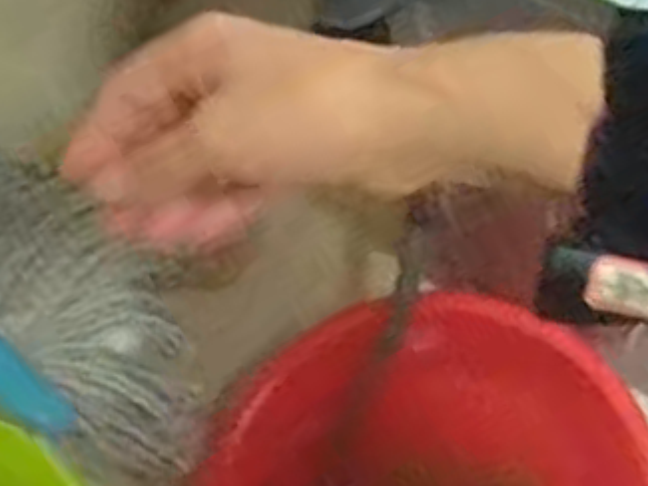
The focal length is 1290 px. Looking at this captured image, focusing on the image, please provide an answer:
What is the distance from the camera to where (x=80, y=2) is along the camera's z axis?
1565 mm

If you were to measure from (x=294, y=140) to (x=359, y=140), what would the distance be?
0.022 meters

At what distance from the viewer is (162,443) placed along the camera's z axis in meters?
1.212

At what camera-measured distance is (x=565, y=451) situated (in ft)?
4.538

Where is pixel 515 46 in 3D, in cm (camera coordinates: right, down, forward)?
(6.2, -6.3, 41.0)

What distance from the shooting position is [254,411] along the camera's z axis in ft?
4.596

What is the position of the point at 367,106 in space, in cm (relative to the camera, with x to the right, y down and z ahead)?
(1.5, -4.4, 41.8)

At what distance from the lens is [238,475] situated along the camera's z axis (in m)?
1.390

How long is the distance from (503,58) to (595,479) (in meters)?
1.037

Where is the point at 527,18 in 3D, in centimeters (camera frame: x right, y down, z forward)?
(11.2, -12.2, 70.0)

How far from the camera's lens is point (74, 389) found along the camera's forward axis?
105.0 cm

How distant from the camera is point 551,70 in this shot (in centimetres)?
40.6

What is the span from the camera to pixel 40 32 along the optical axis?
1528 mm

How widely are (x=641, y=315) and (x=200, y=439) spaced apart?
0.977m

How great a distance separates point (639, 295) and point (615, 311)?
1.1cm

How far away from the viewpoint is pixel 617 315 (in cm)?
43.8
